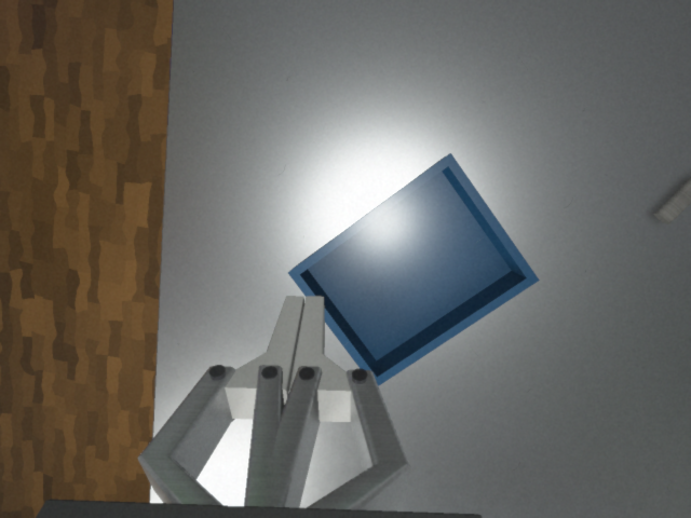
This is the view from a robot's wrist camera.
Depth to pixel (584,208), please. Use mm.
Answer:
It's roughly 341 mm from the lens.
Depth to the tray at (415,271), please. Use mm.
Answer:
It's roughly 355 mm from the lens.
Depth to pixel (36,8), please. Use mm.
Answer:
It's roughly 1171 mm from the lens.
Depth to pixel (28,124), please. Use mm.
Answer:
It's roughly 1222 mm from the lens.
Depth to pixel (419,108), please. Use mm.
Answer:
It's roughly 338 mm from the lens.
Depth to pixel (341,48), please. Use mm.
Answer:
It's roughly 335 mm from the lens.
